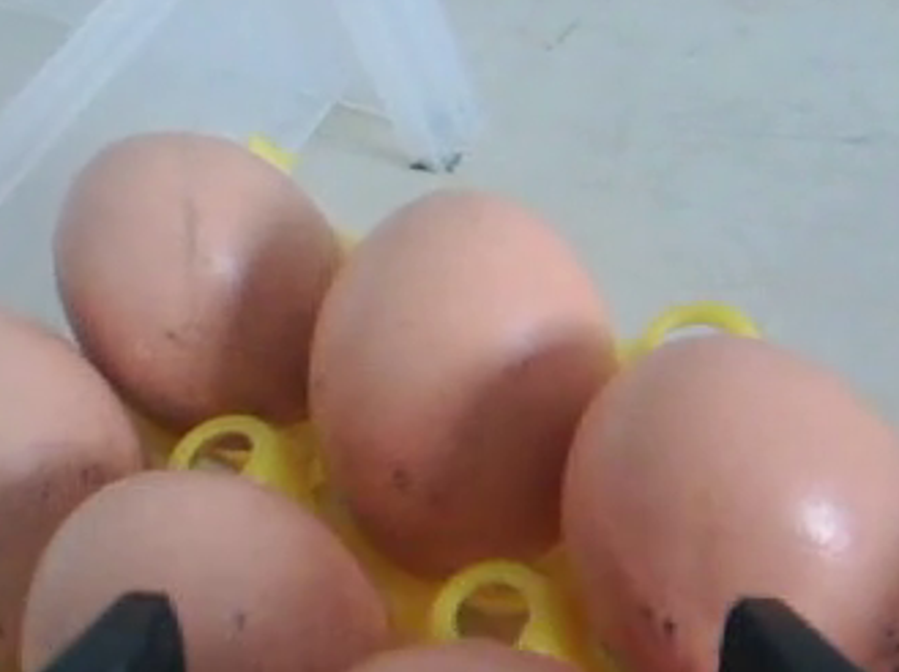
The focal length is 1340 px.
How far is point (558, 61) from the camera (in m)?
0.290
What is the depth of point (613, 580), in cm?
14.5
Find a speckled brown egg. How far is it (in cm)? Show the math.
Position in the image: (198, 258)
Edge pixels: (156, 422), (223, 141)
Apparent size = sqrt((223 - 156)^2 + (422 - 141)^2) = 289 px
True size: about 4.3 cm
Depth = focal length * true size / apparent size = 1340 * 4.3 / 289 = 19.9 cm
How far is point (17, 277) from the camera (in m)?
0.218
